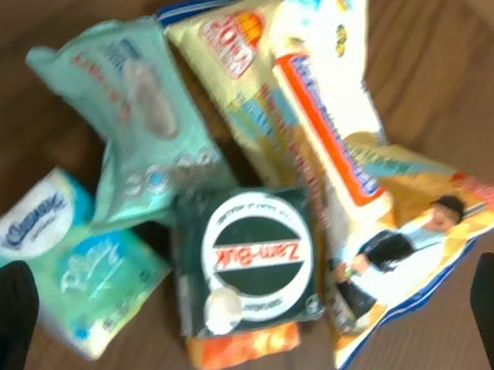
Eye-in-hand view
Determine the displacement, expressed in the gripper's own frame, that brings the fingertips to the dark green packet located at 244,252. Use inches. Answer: left by 0.1 in; down by 2.1 in; forward by 3.2 in
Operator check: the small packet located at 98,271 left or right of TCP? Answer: left
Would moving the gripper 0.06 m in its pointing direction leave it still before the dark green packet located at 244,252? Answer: yes
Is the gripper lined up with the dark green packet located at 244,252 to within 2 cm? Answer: no
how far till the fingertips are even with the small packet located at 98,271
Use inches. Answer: 3.1 in
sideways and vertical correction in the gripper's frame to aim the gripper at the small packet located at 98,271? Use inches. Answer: left by 2.7 in; down by 2.4 in
